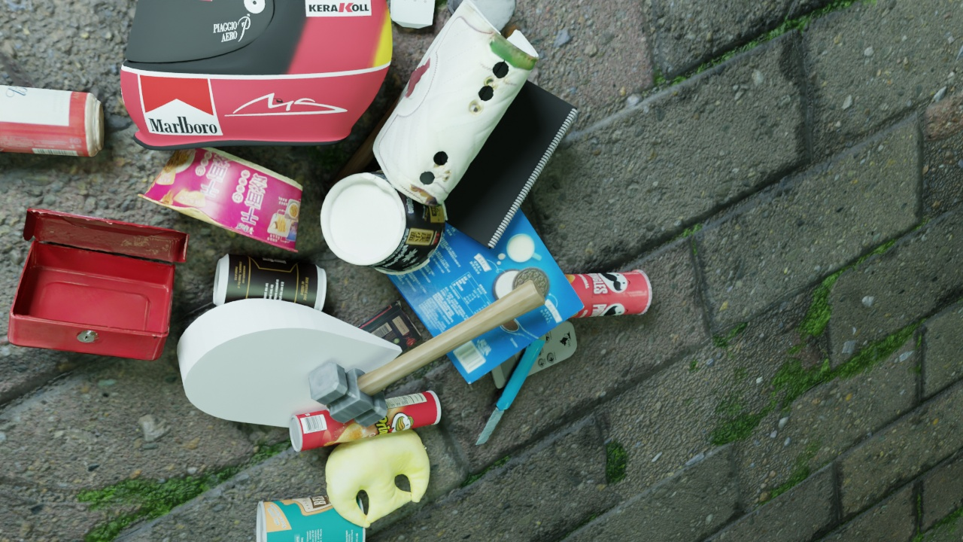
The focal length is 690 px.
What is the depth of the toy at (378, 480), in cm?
104.2
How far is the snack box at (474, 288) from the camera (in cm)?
94.2
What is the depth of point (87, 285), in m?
0.699
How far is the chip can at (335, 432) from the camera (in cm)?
100.3
